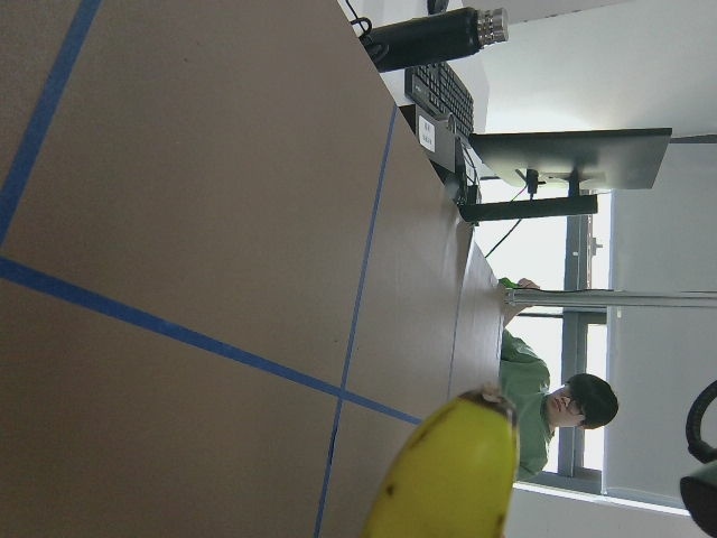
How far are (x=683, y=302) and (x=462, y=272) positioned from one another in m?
0.571

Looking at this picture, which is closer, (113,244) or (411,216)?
(113,244)

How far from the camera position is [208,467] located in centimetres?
39.7

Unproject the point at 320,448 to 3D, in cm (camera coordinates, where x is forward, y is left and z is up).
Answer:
(54.2, 3.9, -18.5)

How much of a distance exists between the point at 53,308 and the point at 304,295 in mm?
252

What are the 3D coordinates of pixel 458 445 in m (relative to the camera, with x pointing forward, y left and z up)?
(0.133, -0.026, -0.045)

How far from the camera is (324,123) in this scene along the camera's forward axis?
544 millimetres

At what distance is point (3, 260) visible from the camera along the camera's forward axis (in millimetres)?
264

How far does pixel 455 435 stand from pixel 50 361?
0.811ft

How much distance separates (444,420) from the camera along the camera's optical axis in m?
0.139

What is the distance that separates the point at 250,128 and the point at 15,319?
9.38 inches

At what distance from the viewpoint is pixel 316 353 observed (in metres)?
0.534

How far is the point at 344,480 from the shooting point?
59.0 cm

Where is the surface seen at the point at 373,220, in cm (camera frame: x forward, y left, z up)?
(64.9, -1.9, 6.4)

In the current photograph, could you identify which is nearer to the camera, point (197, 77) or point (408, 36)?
point (197, 77)

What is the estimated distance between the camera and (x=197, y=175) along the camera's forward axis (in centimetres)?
38.4

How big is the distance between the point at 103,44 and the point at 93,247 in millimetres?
123

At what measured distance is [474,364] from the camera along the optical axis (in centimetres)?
108.3

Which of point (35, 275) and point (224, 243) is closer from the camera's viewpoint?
point (35, 275)

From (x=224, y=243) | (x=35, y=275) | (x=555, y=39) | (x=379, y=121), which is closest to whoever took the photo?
(x=35, y=275)

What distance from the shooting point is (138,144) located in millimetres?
337

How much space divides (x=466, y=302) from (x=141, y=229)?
2.554 ft

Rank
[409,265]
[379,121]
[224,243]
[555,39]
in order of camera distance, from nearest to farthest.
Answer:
[224,243]
[379,121]
[409,265]
[555,39]
